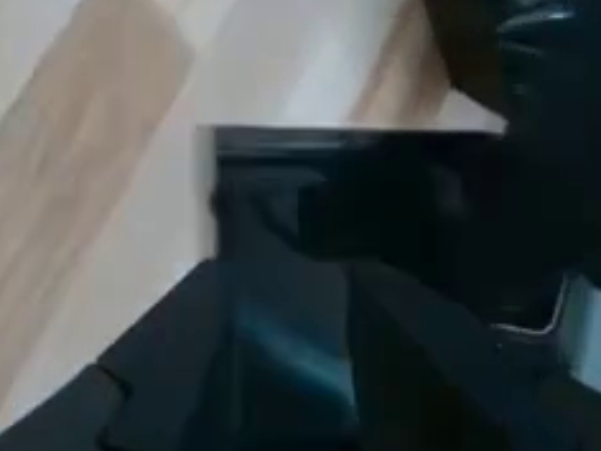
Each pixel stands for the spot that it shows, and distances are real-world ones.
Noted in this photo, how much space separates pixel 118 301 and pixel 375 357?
0.172m

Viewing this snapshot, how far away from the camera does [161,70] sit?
26.2 cm

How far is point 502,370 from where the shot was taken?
3.04 inches

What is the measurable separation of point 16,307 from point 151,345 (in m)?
0.162

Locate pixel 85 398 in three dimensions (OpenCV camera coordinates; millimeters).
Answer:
(-18, 14, 68)

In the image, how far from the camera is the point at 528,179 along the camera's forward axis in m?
0.108

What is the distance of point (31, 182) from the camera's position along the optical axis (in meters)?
0.228

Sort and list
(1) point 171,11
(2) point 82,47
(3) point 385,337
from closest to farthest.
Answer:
(3) point 385,337, (2) point 82,47, (1) point 171,11

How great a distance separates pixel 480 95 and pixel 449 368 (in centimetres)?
32.4

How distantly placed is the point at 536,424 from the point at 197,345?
31 millimetres

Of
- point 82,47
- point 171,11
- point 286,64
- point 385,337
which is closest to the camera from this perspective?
point 385,337

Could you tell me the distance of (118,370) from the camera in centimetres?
7.3

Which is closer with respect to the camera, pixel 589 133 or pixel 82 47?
pixel 589 133

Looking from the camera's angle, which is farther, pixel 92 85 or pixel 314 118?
pixel 314 118

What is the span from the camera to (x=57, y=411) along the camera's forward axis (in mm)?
66

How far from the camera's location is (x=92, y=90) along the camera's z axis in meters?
0.242

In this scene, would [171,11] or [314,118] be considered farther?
[314,118]

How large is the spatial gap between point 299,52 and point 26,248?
0.136 meters

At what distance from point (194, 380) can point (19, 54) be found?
176 mm

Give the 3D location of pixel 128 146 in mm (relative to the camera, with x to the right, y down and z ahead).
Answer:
(-54, -25, 253)

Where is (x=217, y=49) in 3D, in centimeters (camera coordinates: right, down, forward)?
(-2.9, -6.1, 28.0)

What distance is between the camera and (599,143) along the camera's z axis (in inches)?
4.13

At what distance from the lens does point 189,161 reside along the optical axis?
27.4cm
